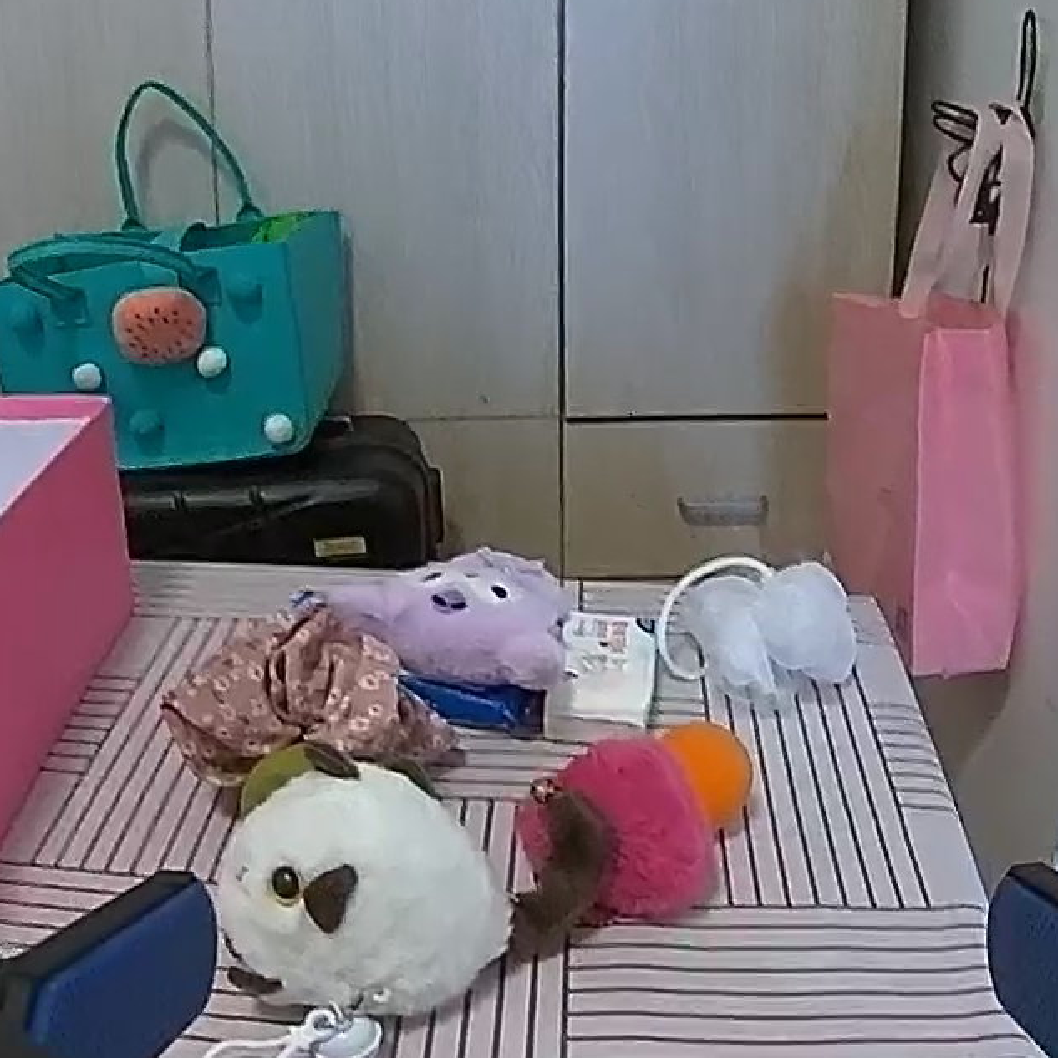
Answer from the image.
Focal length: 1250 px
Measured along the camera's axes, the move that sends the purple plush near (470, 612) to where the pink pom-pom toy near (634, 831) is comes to 6.3 centimetres right, 7.0 centimetres down and 10.2 centimetres back.
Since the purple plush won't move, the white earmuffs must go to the left in the image to meet it.
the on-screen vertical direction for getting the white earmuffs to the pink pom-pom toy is down
